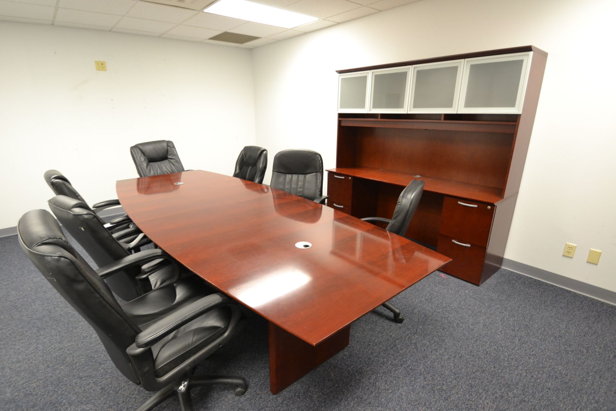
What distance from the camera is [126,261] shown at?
1.61 m

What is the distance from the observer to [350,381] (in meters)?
1.73

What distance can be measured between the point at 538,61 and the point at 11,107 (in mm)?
5562

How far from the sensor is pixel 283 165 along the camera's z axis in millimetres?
3242

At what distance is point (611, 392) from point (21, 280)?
178 inches

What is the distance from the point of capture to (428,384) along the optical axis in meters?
1.71

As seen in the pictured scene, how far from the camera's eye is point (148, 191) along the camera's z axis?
9.56ft

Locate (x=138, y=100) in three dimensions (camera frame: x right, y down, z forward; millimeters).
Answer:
(-2533, -1567, 4500)

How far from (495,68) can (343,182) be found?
182 centimetres

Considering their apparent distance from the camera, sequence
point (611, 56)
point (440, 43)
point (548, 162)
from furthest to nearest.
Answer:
point (440, 43)
point (548, 162)
point (611, 56)

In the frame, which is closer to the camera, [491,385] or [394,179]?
[491,385]

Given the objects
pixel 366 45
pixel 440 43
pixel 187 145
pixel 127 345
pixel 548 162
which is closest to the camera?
pixel 127 345

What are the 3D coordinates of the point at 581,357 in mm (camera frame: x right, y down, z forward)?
(1737, 963, 1916)

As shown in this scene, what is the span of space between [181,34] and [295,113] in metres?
1.96

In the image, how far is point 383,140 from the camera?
3.69 m

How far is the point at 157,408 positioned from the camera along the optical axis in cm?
157

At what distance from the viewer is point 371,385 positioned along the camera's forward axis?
1.70m

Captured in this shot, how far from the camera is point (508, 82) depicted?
235cm

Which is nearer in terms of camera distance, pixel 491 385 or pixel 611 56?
pixel 491 385

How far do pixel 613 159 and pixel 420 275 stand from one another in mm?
2096

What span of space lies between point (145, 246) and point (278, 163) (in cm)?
183

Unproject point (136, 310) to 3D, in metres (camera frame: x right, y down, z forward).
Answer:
(-0.90, 0.55, 1.59)

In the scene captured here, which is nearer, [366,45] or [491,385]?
[491,385]
